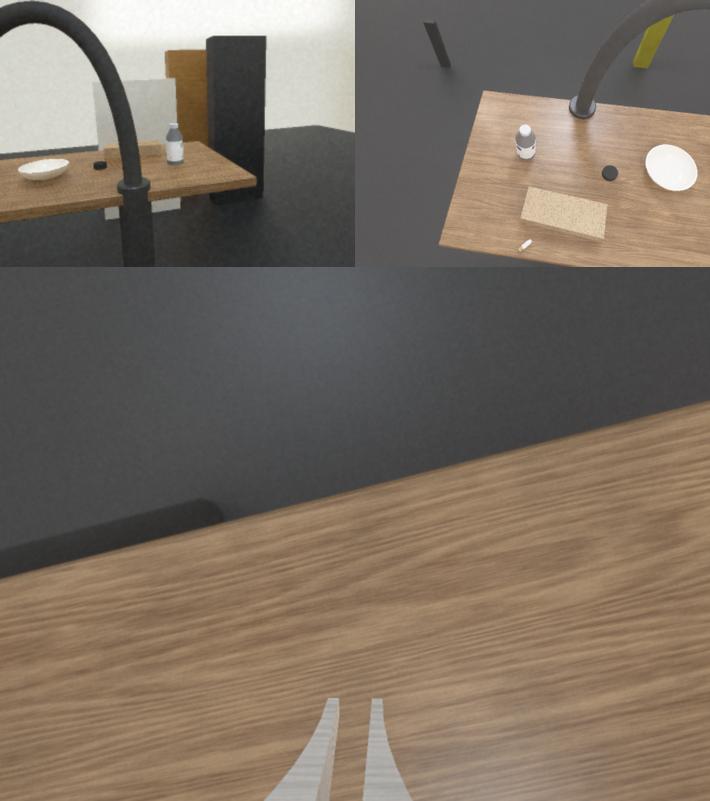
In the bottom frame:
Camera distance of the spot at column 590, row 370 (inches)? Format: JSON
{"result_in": 41.5}
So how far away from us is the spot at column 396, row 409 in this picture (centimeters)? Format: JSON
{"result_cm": 109.2}
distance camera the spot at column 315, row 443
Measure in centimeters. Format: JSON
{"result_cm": 111.4}
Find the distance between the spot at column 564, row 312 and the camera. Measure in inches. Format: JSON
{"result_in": 41.1}
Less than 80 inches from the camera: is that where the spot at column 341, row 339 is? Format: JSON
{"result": true}
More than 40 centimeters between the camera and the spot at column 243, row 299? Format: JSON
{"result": true}
